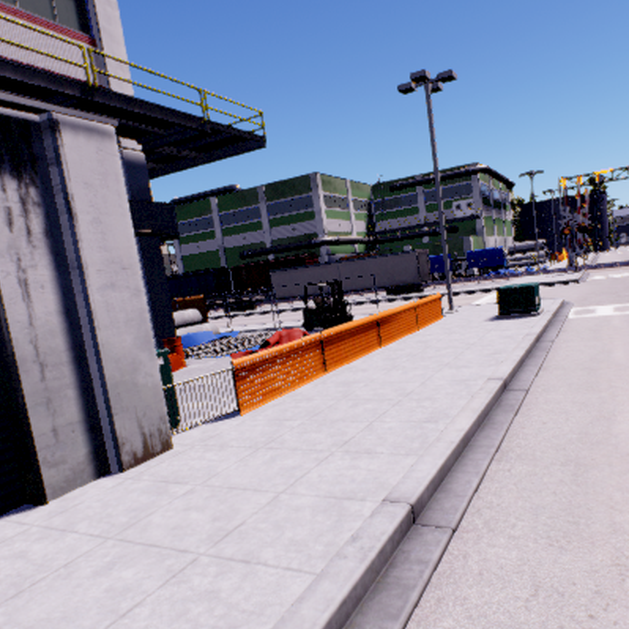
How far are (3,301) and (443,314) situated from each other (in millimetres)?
18084

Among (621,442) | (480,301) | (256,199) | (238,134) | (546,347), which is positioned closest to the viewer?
(621,442)

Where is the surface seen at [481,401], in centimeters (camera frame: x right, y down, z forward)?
(274, 141, 788)

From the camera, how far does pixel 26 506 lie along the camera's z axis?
6622 mm

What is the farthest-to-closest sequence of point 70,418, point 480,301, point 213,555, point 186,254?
point 186,254
point 480,301
point 70,418
point 213,555

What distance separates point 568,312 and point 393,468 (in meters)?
15.2

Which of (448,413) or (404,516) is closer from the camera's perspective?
(404,516)

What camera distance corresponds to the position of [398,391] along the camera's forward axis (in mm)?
9448

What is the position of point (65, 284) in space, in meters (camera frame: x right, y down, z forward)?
(-3.26, -0.38, 7.13)

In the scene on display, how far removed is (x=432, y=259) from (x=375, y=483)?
173 feet

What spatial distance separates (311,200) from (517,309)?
49.0 metres

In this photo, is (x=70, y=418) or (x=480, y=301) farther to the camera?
(x=480, y=301)

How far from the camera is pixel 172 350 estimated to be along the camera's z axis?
58.4ft

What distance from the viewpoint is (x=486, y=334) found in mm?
14571

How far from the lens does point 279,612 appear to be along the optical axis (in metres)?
3.60

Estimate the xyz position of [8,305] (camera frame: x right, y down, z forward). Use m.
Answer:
(-3.62, -0.09, 6.51)

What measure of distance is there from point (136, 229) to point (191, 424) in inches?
367

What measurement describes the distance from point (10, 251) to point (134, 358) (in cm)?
206

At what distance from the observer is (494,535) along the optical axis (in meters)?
4.52

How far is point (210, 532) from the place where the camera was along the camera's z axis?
199 inches

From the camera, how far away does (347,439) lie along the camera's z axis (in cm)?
718

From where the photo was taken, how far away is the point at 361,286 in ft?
145
